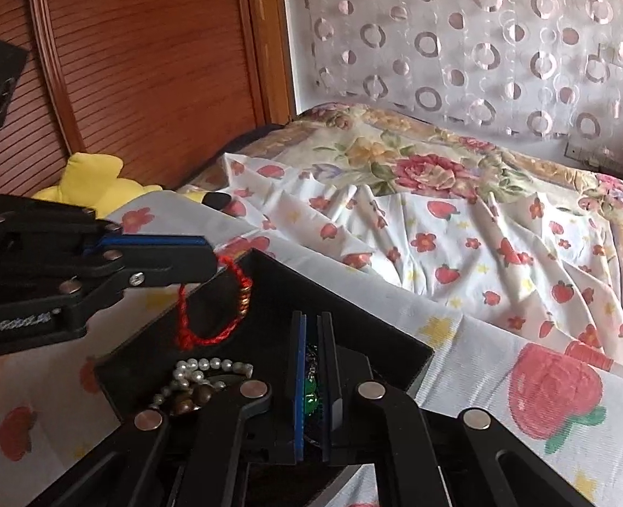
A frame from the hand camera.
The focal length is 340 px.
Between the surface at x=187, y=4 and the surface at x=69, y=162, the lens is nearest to the surface at x=69, y=162.
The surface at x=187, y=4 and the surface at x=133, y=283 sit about 1.03 m from each other.
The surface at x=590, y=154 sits 1.29 m from the camera.
